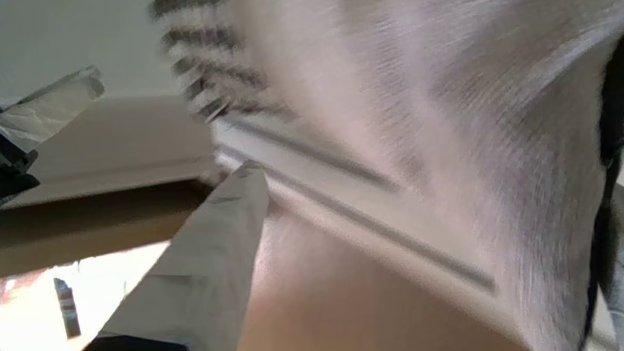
Operator: If I'm looking through this camera, how far away is the spot at (141, 204)? Answer in centimetres. Number only.
Robot: 79.1
Operator: If I'm looking through this camera, how far away is the spot at (267, 308)? Answer in centimetres. Number only.
Robot: 80.2
Operator: If I'm looking through this camera, how far away is the spot at (372, 293)? Answer in centimetres. Number only.
Robot: 54.6
Operator: If I'm looking through this camera, how far away is the spot at (388, 295)? Answer in centimetres. Number only.
Robot: 52.1
